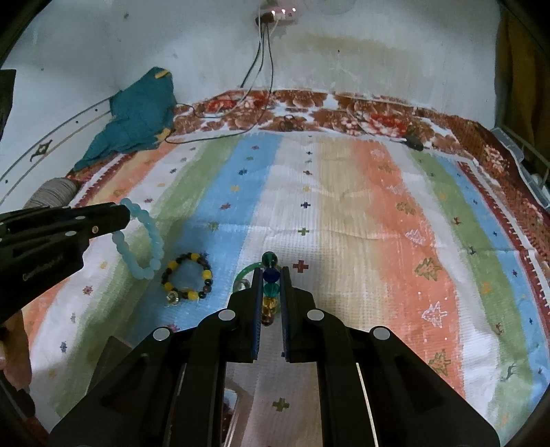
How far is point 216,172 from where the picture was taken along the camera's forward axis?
0.455 meters

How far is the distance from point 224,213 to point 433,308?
13.90 inches

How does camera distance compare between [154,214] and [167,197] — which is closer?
[154,214]

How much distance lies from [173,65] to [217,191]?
2.879 ft

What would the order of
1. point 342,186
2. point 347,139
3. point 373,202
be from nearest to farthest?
1. point 373,202
2. point 342,186
3. point 347,139

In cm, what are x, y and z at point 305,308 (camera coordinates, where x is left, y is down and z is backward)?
(-1.3, 3.6, -8.6)

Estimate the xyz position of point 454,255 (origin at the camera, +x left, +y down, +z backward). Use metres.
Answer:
(-0.300, 0.052, -0.254)

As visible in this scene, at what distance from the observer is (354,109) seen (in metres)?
0.667

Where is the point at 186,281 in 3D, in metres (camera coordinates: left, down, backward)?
(0.120, 0.076, -0.262)

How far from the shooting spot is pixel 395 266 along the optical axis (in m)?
0.253

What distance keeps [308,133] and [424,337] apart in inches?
23.44

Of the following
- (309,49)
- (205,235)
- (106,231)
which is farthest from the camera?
(309,49)

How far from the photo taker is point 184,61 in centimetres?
71.6

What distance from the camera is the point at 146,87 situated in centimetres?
74.0

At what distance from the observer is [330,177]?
414 mm

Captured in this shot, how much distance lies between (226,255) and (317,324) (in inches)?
9.10

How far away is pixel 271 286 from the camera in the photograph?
0.382 feet

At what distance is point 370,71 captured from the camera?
63.9 cm

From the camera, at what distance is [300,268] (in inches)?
10.44

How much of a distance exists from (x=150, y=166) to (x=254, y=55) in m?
0.637

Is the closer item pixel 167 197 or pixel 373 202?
pixel 373 202

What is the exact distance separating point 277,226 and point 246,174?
17.6 centimetres

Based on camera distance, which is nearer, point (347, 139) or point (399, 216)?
point (399, 216)
